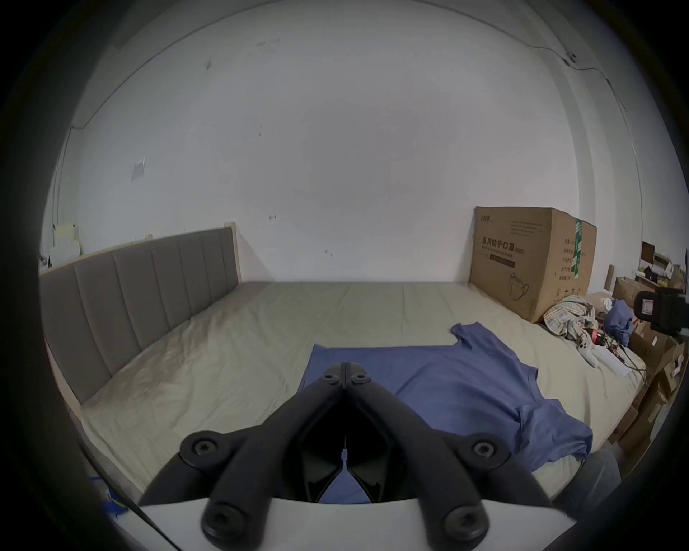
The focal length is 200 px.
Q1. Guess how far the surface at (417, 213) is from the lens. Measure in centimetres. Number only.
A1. 109.8

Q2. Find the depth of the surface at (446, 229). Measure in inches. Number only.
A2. 44.0

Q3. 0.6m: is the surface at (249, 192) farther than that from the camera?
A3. Yes.

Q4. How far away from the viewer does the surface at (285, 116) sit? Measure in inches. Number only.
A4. 37.1

